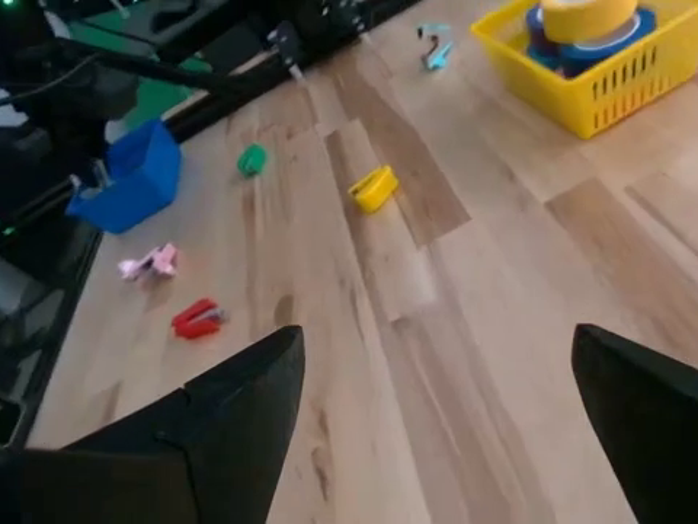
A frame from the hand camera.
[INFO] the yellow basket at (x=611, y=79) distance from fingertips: 25.8 cm
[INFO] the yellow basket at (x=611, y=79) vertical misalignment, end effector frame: up: 6.0 cm
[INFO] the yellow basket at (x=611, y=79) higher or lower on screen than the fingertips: higher
